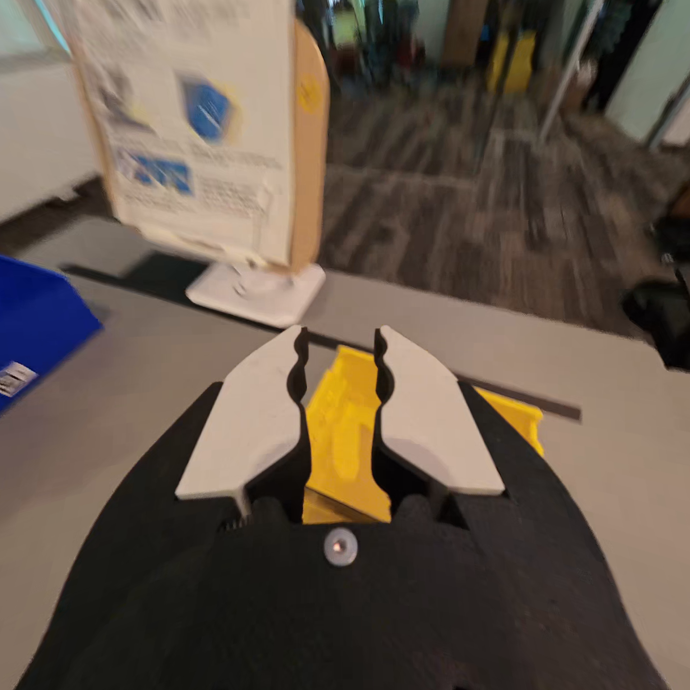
distance the spot at pixel (529, 192) and the spot at pixel (642, 326)
(1) 0.72 m
(2) 1.42 m
Answer: (2) 1.42 m
From the camera, how far is the spot at pixel (552, 405)?
(1) 0.22 m
(2) 0.39 m
Answer: (2) 0.39 m
Depth estimate for the spot at pixel (352, 395), please.
(1) 0.65 m
(2) 0.38 m
(3) 1.10 m
Answer: (2) 0.38 m
What distance separates the spot at pixel (642, 326) from the camera?
(1) 2.16 m
(2) 1.37 m
Answer: (2) 1.37 m
